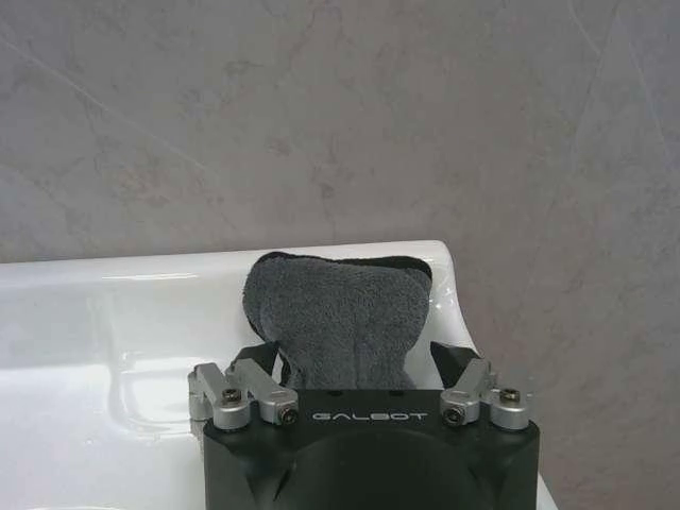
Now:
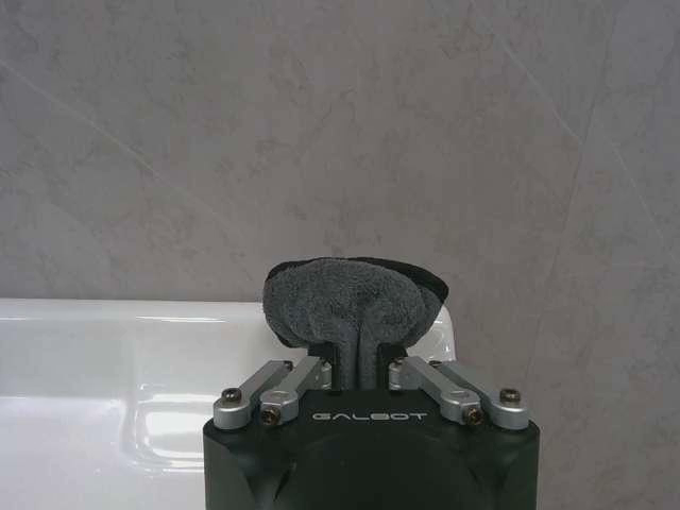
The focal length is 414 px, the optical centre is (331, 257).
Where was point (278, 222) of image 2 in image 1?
[258, 160]
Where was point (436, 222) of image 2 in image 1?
[435, 151]
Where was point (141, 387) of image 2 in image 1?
[124, 351]
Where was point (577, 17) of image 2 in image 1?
out of view
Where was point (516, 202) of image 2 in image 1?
[523, 124]
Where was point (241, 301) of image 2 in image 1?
[224, 250]
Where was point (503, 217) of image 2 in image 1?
[507, 142]
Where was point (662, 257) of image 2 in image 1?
[666, 177]
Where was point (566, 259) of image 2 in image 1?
[570, 185]
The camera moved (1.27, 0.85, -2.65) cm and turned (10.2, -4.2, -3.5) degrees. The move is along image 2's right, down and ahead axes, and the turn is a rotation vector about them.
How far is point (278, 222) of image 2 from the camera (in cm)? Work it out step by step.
In image 1: (258, 160)
Lens distortion: small
With the camera's turn undone = (258, 160) rotated by (-10.2, 4.2, 3.5) degrees = (294, 233)
Parallax in x = 294 - 278 = 16 px
Pixels from centre = 294 - 331 = -37 px
Depth = (focal length · move right - pixels from centre · move ahead) / parallax = (414 · 1.27 - (-37) · (-2.65)) / 16 = (525.78 - 98.05) / 16 = 427.73 / 16 = 26.7 cm
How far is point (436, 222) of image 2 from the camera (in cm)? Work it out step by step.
In image 1: (435, 151)
Lens distortion: small
With the camera's turn undone = (435, 151) rotated by (-10.2, 4.2, 3.5) degrees = (469, 233)
Parallax in x = 469 - 436 = 33 px
Pixels from centre = 469 - 331 = 138 px
Depth = (focal length · move right - pixels from centre · move ahead) / parallax = (414 · 1.27 - 138 · (-2.65)) / 33 = (525.78 - (-365.7)) / 33 = 891.48 / 33 = 27.0 cm
